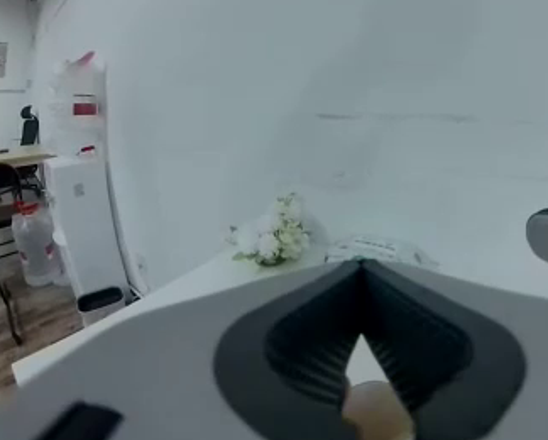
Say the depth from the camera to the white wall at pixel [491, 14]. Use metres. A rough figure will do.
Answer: 0.24m or so.
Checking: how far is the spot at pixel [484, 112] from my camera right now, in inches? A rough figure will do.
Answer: Estimated at 13in.
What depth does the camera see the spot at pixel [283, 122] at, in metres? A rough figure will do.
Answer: Somewhere near 0.59m.
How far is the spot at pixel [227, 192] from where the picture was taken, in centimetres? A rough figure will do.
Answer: 79cm, roughly.
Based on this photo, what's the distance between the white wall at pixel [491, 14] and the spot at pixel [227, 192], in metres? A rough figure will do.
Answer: approx 0.80m
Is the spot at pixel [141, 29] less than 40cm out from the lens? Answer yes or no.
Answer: no
